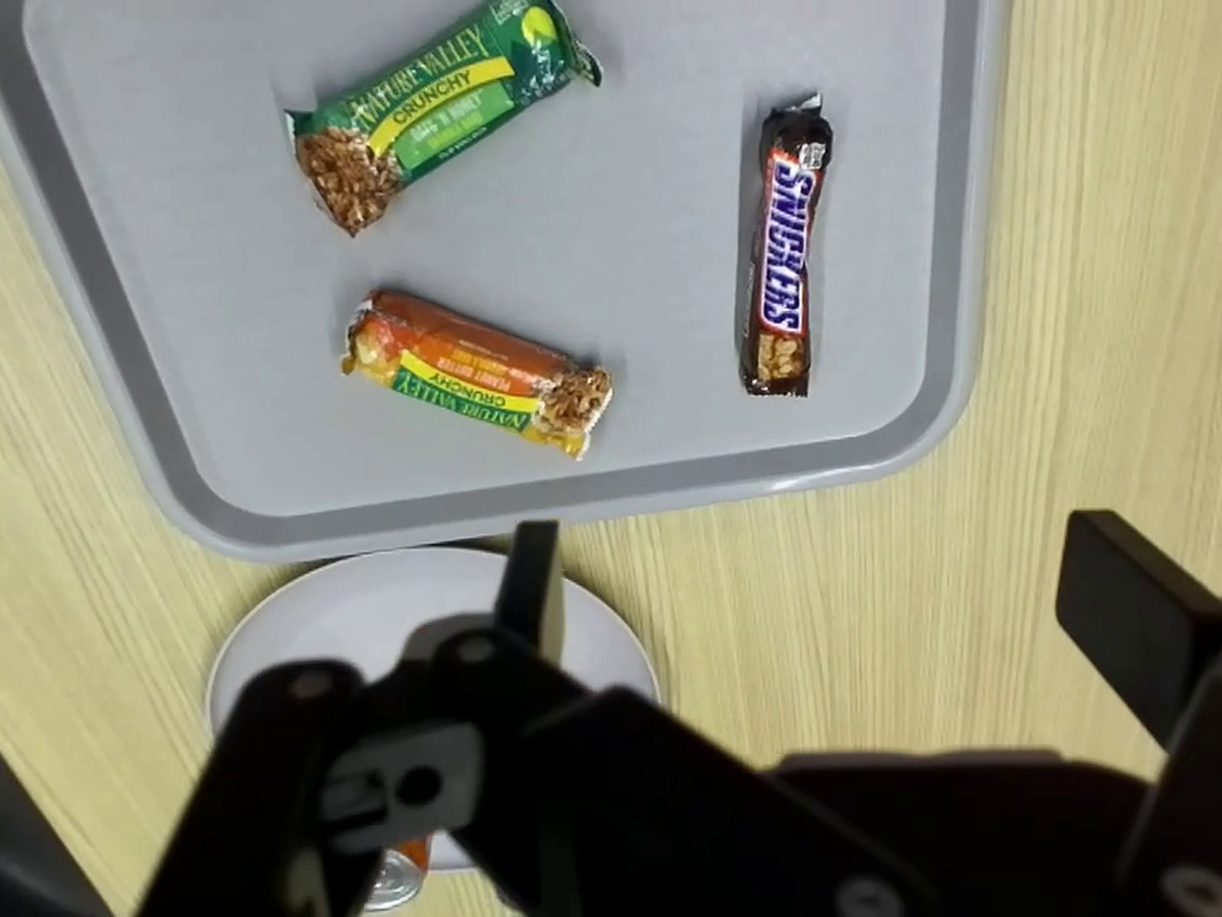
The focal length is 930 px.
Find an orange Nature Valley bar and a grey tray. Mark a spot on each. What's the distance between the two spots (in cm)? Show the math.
Orange Nature Valley bar: at (476, 375), depth ≈ 42.8 cm
Grey tray: at (654, 205), depth ≈ 42.6 cm
Offset across the image ≈ 11.2 cm
Depth offset = 42.8 − 42.6 = 0.2 cm
Distance = √(offset across the image² + depth offset²) = √(11.2² + 0.2²) = 11.2 cm
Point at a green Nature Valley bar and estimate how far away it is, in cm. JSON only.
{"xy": [444, 107], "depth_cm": 37.3}
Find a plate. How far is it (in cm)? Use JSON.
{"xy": [603, 637], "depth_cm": 54.4}
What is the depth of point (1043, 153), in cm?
43.1
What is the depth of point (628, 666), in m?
0.555
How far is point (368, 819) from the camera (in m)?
0.116
